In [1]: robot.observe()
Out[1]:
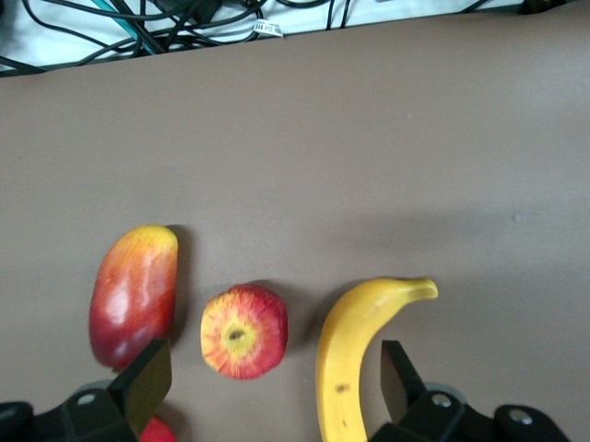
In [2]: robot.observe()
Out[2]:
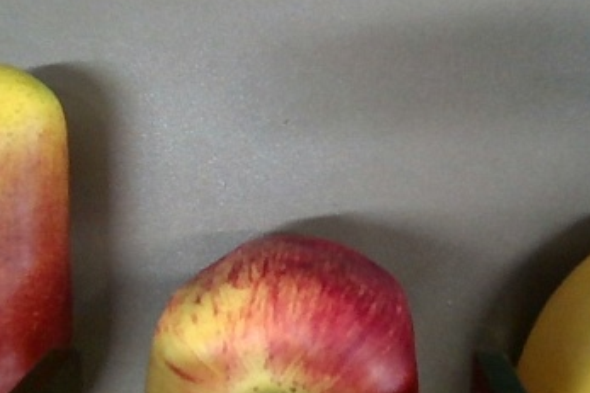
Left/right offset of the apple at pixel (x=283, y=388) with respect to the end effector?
Right 0.003 m.
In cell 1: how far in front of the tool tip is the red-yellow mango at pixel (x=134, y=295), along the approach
About 0.112 m.
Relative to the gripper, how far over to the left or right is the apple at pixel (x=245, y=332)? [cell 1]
Left 0.028 m.
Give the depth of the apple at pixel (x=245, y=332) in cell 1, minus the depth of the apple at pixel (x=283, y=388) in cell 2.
0.120 m.
